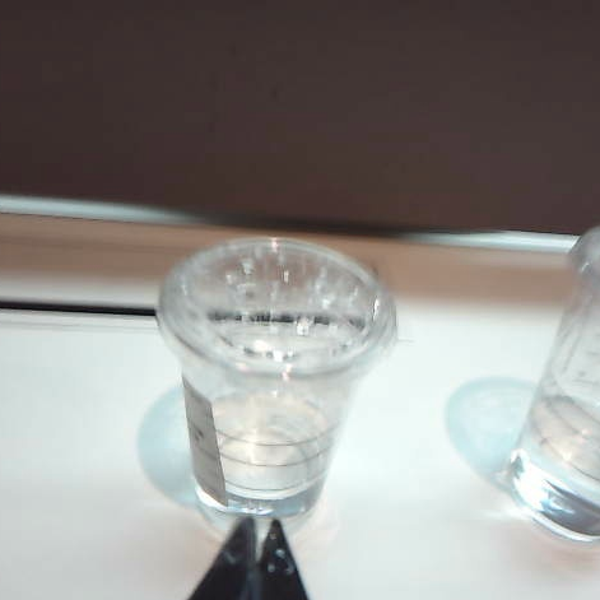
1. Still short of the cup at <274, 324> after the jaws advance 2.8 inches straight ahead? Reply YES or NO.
YES
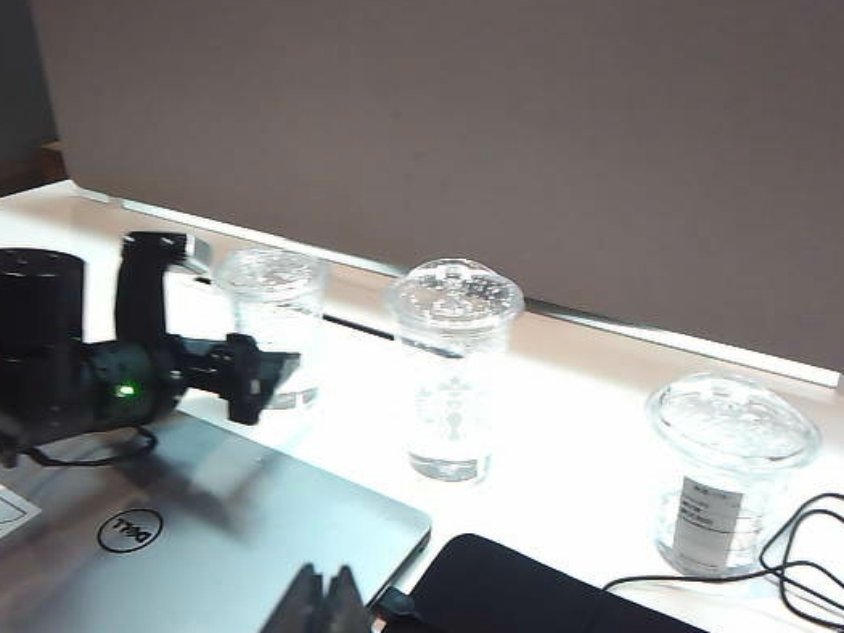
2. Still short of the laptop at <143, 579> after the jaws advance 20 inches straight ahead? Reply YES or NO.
NO
